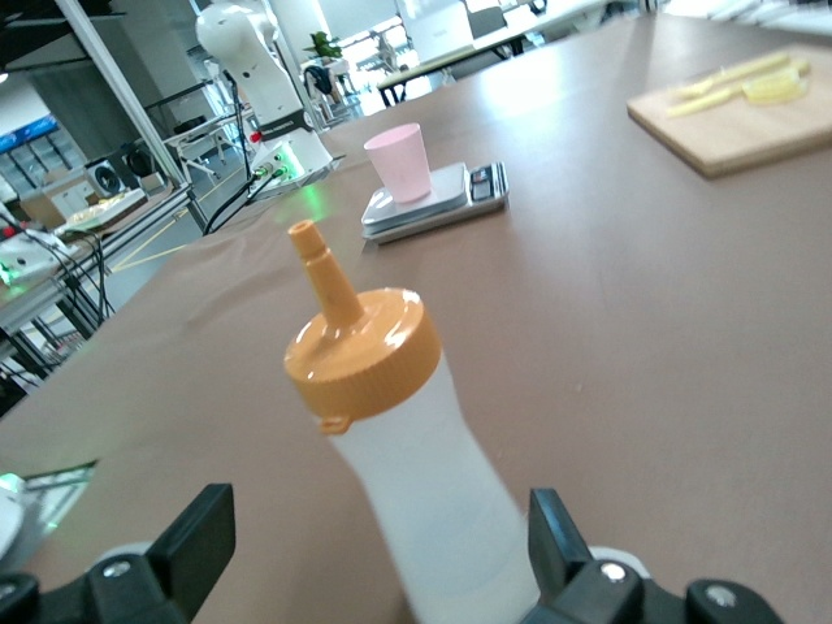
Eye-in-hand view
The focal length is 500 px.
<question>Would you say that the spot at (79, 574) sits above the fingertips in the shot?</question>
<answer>no</answer>
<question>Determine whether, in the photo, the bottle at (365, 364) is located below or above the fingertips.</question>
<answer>above</answer>
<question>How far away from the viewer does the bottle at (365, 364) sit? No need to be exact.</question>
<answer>about 0.15 m</answer>
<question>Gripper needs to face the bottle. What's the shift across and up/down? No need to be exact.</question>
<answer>0.01 m left / 0.05 m up</answer>
